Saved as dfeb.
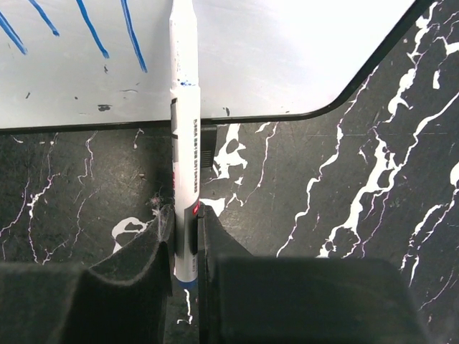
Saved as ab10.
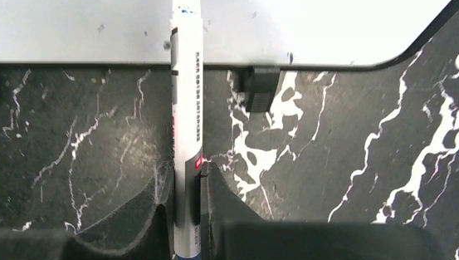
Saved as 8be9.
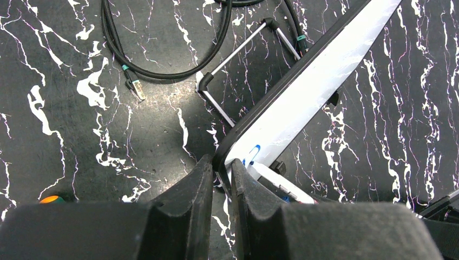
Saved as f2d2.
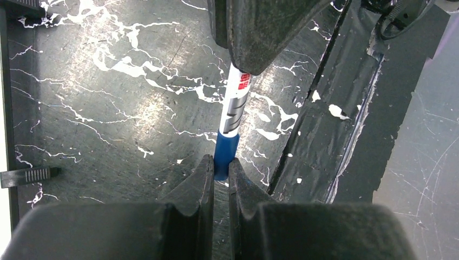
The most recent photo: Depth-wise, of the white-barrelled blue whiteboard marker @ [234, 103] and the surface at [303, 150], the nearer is the white-barrelled blue whiteboard marker @ [234, 103].
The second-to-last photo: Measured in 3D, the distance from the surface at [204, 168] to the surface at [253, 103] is 9.0 inches.
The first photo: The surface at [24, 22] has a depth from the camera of 3.4 inches.
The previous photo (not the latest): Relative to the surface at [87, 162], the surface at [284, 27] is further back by 3.6 inches.
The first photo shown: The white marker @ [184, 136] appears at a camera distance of 4.2 inches.
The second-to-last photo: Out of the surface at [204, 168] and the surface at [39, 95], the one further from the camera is the surface at [39, 95].
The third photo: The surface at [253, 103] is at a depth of 13.1 inches.
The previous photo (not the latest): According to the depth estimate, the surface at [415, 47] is 18.3 inches from the camera.
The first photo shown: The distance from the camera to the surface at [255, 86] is 5.2 inches.
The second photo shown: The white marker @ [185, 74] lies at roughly 4.3 inches from the camera.
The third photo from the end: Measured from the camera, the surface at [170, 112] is 8.1 inches away.
